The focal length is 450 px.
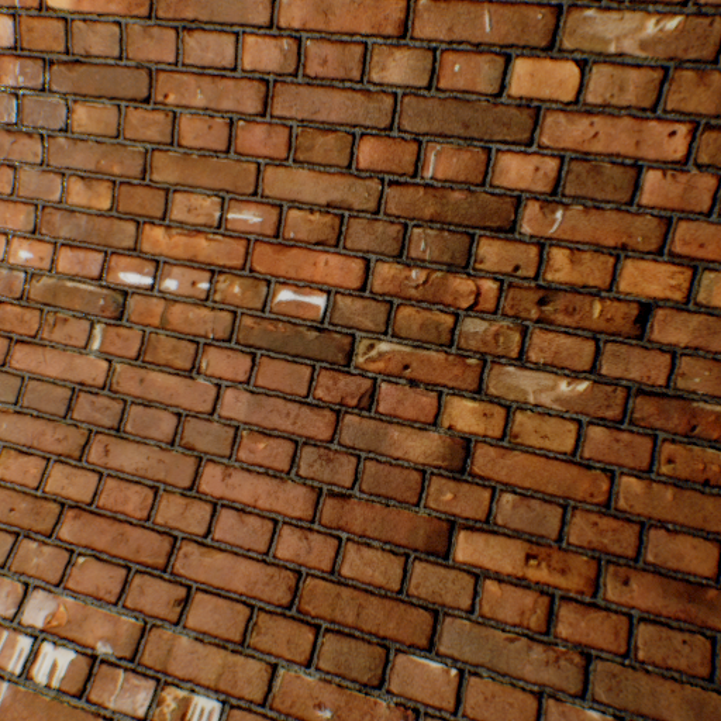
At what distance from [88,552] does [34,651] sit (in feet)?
0.72

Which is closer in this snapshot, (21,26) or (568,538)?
(568,538)

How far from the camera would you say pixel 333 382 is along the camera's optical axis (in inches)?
43.1

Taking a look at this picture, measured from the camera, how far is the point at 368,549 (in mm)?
1012

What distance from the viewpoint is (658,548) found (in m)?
0.92

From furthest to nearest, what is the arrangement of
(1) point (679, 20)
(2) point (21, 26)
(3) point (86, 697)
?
(2) point (21, 26) > (3) point (86, 697) > (1) point (679, 20)

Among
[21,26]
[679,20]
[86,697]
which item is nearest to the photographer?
[679,20]

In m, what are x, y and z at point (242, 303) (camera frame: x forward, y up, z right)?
(1.15, 0.14, -0.29)

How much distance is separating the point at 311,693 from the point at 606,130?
52.5 inches

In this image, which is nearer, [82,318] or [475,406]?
[475,406]

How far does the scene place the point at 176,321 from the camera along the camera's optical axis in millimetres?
1185

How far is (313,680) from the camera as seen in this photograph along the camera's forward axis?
95 cm

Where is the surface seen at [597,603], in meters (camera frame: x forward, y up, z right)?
(0.91, -0.50, 0.49)

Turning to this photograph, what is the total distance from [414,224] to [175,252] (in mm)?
622

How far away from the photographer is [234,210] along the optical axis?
1.15 m

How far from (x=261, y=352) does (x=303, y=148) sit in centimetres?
50

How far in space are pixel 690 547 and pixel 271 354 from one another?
3.34 feet

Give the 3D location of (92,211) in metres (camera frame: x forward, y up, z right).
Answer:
(1.24, 0.40, -0.71)

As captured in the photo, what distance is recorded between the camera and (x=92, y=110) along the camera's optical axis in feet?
3.95

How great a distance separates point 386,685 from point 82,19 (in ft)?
5.62

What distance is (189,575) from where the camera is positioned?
1.06 meters

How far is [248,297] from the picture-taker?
1.15 metres

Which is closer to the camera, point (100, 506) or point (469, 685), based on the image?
point (469, 685)
